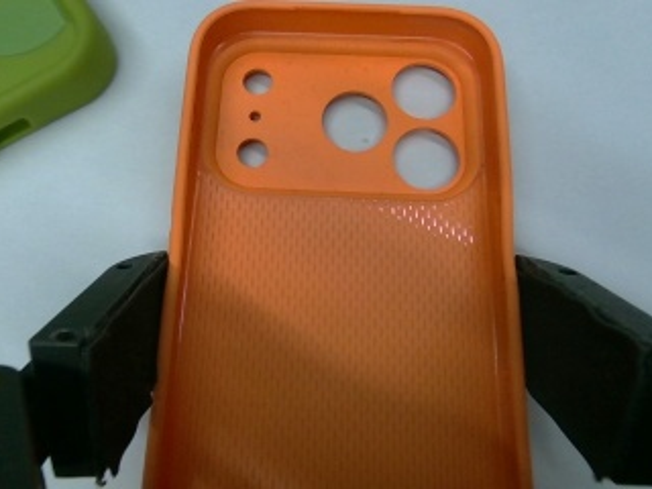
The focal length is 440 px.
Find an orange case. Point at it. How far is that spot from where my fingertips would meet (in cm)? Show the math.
Where the fingertips would meet: at (328, 270), depth ~ 11.2 cm
Orange case: at (343, 371), depth ~ 8.5 cm
Ahead = object depth - fingertip depth = 8.5 - 11.2 = -2.7 cm
Right of the fingertips ~ 0.1 cm
Down from the fingertips ~ 1.8 cm
Total distance = sqrt(ahead**2 + right**2 + down**2) = sqrt((-2.7)**2 + 0.1**2 + 1.8**2) = 3.2 cm
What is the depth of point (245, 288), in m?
0.089
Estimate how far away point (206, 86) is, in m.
0.098
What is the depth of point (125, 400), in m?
0.069
